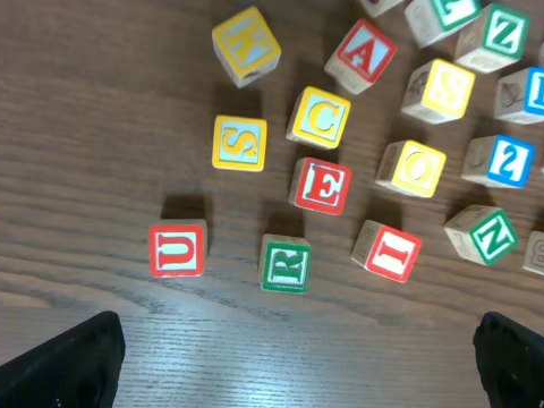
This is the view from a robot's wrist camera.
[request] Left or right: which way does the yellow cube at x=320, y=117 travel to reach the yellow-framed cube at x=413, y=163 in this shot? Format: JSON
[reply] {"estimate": "right"}
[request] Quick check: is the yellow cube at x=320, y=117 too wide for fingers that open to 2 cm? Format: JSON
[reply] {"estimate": true}
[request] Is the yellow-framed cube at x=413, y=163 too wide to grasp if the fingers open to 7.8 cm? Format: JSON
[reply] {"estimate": false}
